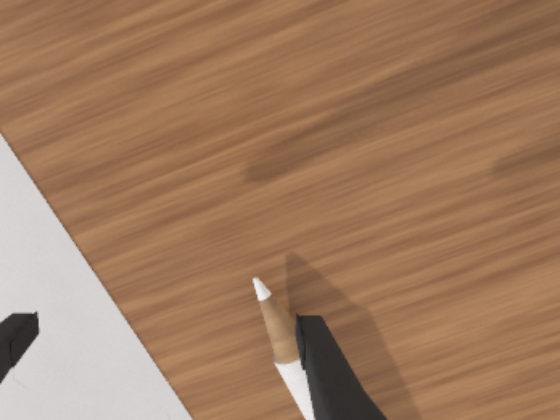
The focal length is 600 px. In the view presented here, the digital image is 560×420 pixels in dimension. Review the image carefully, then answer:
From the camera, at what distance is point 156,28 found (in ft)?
0.583

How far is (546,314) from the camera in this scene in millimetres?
212

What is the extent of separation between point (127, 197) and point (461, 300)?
0.116m

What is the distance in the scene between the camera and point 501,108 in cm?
19.3

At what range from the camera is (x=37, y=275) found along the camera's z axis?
0.193 meters

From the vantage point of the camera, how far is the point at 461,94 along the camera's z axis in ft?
0.625

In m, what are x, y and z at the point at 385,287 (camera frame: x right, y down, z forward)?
(0.035, 0.026, 0.205)

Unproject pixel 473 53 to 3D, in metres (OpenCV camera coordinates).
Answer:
(0.058, -0.047, 0.188)

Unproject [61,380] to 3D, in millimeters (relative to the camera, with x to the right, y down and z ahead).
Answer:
(-76, 59, 203)

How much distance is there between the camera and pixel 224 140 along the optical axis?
18.8 cm

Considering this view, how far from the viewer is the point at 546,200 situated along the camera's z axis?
0.202 meters

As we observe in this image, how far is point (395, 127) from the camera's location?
7.54 inches

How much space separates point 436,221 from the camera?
0.657ft
